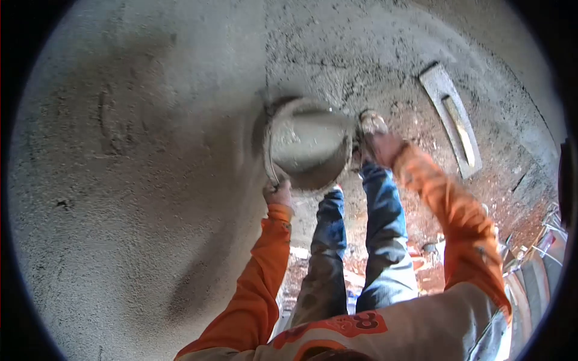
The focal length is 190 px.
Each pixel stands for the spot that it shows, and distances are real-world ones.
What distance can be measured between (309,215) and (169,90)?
92.8cm

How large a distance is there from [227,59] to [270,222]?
363 millimetres

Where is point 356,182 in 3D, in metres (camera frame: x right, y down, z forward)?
(0.297, -0.014, 0.811)

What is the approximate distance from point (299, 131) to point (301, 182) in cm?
14.8

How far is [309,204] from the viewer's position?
3.157ft

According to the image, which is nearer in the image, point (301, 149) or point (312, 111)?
point (312, 111)

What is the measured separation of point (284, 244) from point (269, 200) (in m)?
0.107

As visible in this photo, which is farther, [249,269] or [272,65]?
[272,65]

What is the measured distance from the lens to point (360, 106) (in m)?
0.552

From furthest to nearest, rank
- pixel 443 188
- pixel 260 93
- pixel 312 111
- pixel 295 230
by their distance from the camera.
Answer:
pixel 295 230
pixel 260 93
pixel 312 111
pixel 443 188

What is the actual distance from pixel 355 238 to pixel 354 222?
170 mm

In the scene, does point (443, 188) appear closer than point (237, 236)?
Yes

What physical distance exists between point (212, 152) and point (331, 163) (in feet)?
1.173

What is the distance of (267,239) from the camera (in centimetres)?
38.5

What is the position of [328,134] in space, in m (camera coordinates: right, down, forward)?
(0.103, -0.147, 0.507)

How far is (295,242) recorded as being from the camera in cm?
135.4

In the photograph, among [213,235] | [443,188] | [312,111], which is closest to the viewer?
[443,188]

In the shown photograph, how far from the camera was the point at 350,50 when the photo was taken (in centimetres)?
42.2

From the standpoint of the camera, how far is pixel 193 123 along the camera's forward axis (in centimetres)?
25.7

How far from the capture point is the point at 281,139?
53.9 cm

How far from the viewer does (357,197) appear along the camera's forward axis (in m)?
0.861

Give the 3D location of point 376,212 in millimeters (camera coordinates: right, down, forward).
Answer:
(241, 76, 488)

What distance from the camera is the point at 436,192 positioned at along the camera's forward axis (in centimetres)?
23.9
